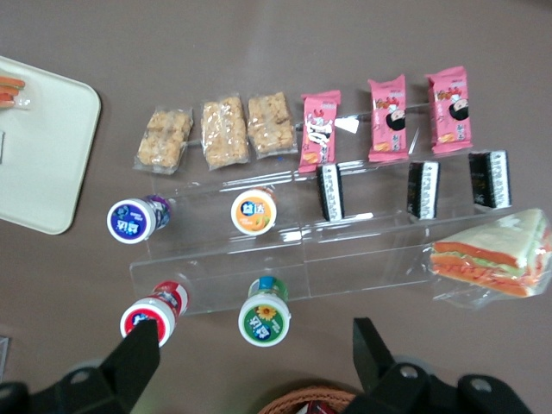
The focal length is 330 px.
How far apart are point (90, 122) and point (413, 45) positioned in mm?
556

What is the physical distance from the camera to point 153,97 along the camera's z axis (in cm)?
55.8

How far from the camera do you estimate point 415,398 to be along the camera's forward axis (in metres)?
0.08

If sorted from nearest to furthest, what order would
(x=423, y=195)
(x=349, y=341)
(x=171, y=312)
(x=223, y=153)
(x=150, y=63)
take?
(x=171, y=312) → (x=423, y=195) → (x=223, y=153) → (x=150, y=63) → (x=349, y=341)

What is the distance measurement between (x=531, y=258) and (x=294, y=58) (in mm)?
433

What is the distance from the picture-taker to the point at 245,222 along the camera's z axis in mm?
406

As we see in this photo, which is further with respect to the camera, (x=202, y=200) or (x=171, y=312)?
(x=202, y=200)

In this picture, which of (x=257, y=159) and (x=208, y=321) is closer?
(x=257, y=159)

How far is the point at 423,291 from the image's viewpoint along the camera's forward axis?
58.7 centimetres

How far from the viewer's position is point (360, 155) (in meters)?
0.56

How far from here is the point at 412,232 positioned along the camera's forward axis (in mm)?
569

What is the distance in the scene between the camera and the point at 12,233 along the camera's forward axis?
23.18 inches

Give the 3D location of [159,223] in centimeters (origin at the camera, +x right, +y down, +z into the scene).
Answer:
(-16.5, 2.2, 45.6)

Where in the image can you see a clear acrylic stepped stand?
(362, 264)

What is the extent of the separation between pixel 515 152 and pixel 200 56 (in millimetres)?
552

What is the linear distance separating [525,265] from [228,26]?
52.9 centimetres

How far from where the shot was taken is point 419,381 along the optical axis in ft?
0.30

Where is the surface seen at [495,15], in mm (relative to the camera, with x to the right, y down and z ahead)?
(349, -310, 532)
